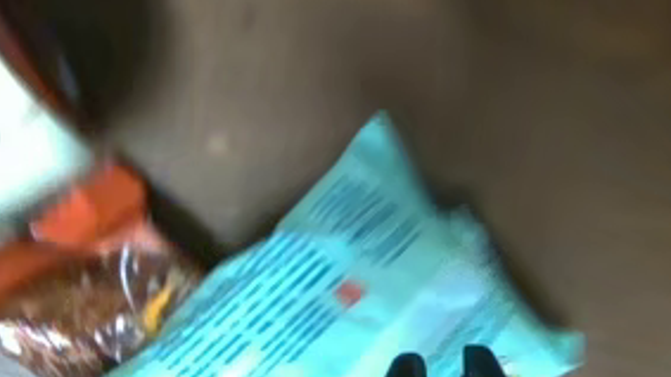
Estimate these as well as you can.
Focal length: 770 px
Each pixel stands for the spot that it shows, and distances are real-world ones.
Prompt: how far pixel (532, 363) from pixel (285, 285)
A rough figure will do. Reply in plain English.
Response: Taking depth into account, pixel (532, 363) and pixel (285, 285) are 7 centimeters apart.

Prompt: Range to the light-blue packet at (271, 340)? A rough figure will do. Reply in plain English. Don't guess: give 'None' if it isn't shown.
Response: As far as I can tell, the light-blue packet at (271, 340) is 18 centimeters from the camera.

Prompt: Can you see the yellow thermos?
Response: no

